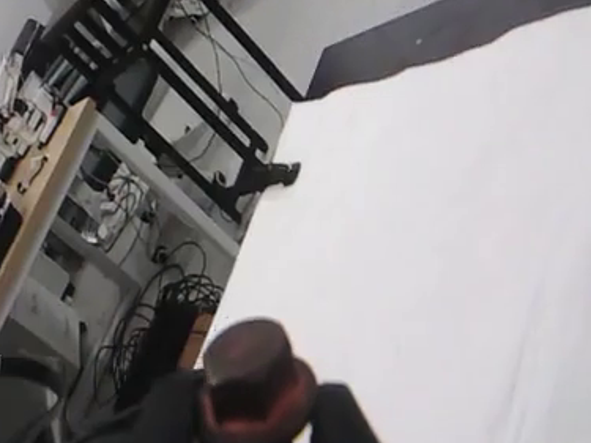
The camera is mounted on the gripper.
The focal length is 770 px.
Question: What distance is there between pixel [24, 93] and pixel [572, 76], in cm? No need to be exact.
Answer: 171

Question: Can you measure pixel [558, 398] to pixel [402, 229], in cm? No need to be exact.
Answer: 21

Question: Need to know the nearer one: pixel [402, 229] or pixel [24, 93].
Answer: pixel [402, 229]

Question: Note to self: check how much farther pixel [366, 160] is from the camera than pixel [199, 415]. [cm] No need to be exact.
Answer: 59

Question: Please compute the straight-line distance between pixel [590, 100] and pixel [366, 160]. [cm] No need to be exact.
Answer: 21

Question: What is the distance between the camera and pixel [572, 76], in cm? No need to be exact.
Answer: 56

